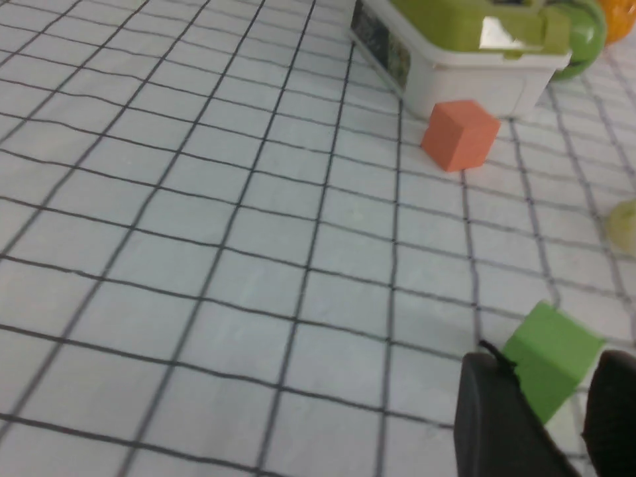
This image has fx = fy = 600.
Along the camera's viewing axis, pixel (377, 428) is 26.0 centimetres out.
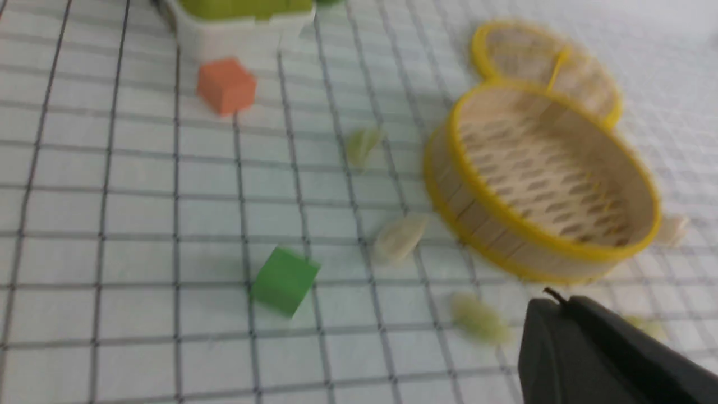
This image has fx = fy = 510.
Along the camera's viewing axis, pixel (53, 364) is 30.1 centimetres out.
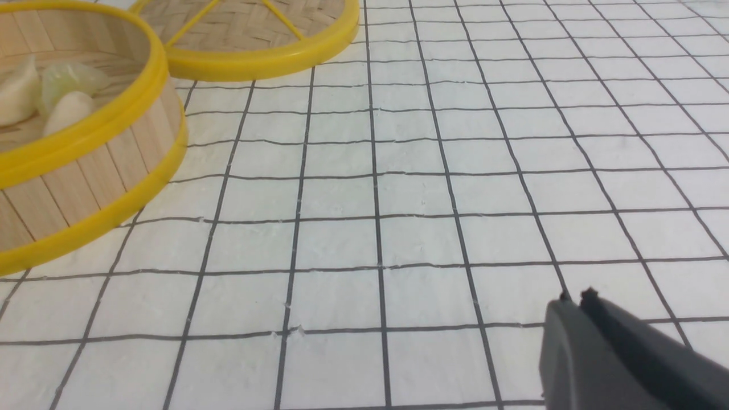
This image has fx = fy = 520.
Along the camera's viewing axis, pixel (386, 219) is 30.9 centimetres out.
